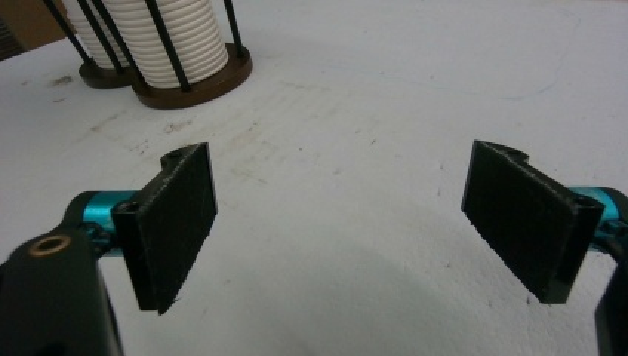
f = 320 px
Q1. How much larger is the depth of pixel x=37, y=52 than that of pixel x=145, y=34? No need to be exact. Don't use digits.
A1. twenty-one centimetres

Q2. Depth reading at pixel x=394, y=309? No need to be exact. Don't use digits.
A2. twelve centimetres

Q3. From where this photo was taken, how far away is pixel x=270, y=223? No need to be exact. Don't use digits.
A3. sixteen centimetres

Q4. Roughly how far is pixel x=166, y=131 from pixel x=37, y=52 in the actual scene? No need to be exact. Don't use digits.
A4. thirty-seven centimetres

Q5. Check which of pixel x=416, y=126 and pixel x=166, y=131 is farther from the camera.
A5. pixel x=166, y=131

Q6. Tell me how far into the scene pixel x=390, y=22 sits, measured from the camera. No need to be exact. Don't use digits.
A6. thirty-three centimetres

